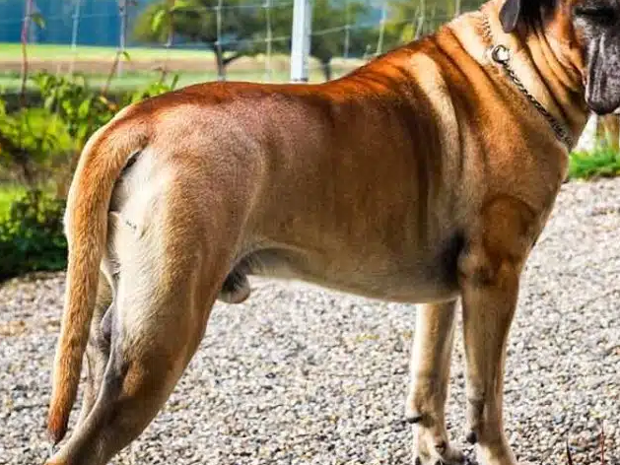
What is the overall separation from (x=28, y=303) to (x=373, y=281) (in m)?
3.66

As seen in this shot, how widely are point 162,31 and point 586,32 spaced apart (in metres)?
5.05

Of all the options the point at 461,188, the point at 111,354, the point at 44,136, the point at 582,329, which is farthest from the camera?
the point at 44,136

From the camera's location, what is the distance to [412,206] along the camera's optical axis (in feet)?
13.0

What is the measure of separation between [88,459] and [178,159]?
77 centimetres

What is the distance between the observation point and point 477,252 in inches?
159

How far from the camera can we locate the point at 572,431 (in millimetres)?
4766

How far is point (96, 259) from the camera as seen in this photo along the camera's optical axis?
327cm

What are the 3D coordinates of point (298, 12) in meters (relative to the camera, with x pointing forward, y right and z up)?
(8.58, -0.08, 1.39)

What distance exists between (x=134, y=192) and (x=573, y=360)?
276 centimetres

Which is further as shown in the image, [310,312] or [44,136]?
[44,136]

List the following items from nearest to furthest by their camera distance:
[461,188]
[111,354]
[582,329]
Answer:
[111,354], [461,188], [582,329]

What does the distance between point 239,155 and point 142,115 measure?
27 cm

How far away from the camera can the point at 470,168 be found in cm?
407

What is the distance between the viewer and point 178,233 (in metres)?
3.23

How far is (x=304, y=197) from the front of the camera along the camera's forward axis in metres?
3.63

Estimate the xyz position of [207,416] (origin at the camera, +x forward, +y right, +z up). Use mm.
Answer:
(5149, -390, -699)

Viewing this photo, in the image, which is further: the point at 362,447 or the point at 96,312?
the point at 362,447

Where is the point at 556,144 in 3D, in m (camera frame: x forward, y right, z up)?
(4.16, 0.75, 0.27)

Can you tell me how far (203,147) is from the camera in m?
3.34

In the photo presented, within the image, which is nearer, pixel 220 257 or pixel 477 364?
pixel 220 257

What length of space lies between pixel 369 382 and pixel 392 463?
95 cm

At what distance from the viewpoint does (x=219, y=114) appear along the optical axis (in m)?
3.47
